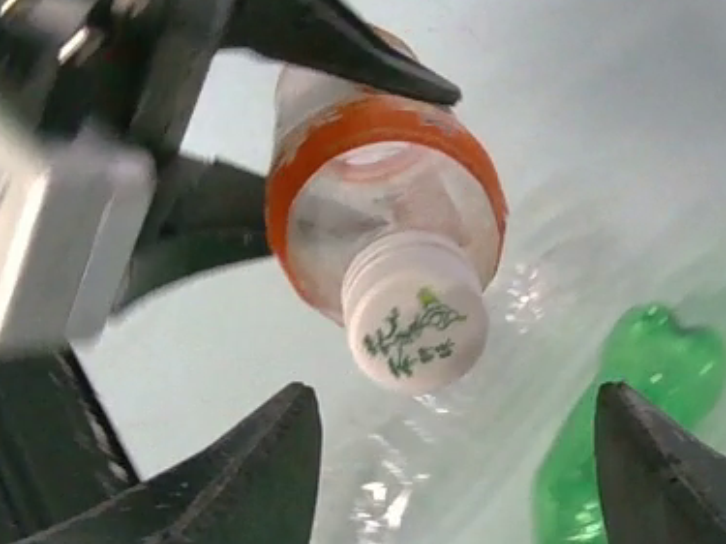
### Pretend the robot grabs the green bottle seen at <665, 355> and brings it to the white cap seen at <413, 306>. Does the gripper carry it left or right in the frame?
left

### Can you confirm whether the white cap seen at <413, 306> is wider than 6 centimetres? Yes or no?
no

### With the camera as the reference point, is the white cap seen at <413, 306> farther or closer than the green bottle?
closer

